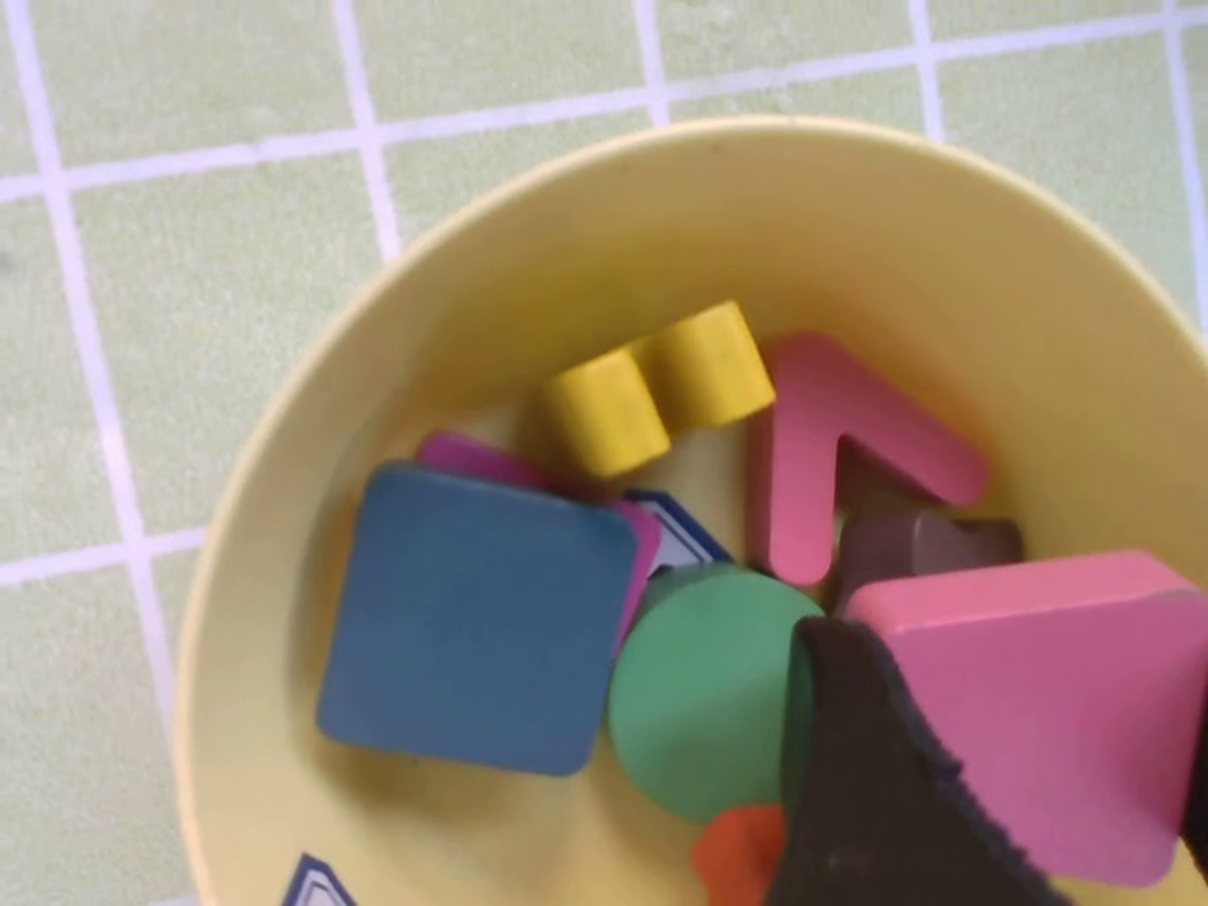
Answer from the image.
Q: Is the blue square's pixel column index in the image higher than the green disc's?
A: no
Q: Which half of the photo could you skip when looking for the pink angle, right or left?
A: left
Q: Suppose the blue square is centered in the frame; which way should the camera turn to center the yellow block @ (663, 387) instead, left or right?
A: right
Q: Would you be wrong to say the pink angle is in neither the centre nor the right of the picture?
A: yes
Q: After a quarter turn clockwise of the image, which of the blue square or the yellow block @ (663, 387) lies closer to the left edge?
A: the blue square
